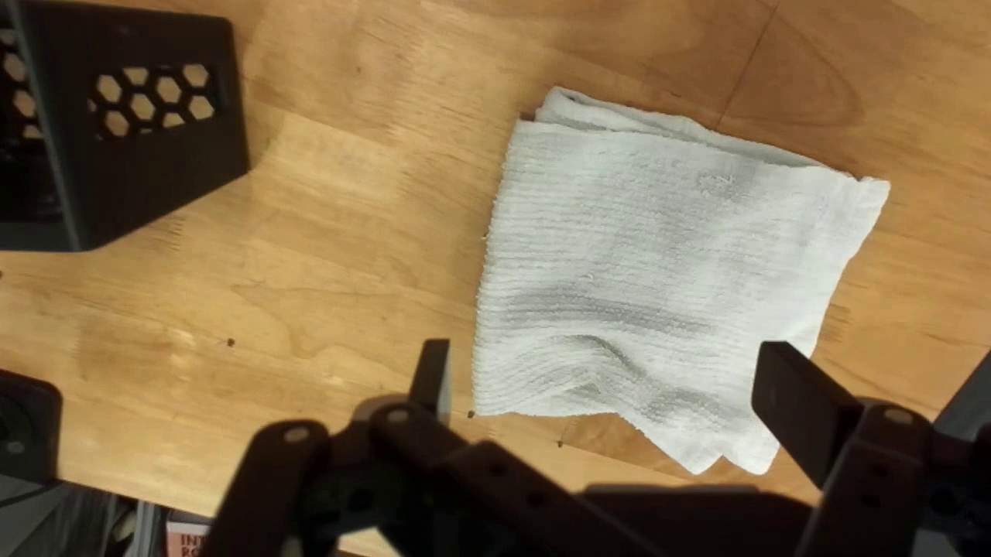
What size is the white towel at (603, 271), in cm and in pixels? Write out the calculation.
Actual size ≈ 21.3 cm
Opposite edges: (486, 240), (819, 330)
Size in the image = √((819 − 486)² + (330 − 240)²) = 345 px
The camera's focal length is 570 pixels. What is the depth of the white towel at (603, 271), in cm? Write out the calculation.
Distance from the camera = focal length × actual size / size in the image = 570 × 21.3 / 345 = 35.2 cm
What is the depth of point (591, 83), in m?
0.30
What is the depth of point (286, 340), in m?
0.36
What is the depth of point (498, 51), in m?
0.29
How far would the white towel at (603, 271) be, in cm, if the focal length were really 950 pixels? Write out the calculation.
Distance from the camera = focal length × actual size / size in the image = 950 × 21.3 / 345 = 58.7 cm
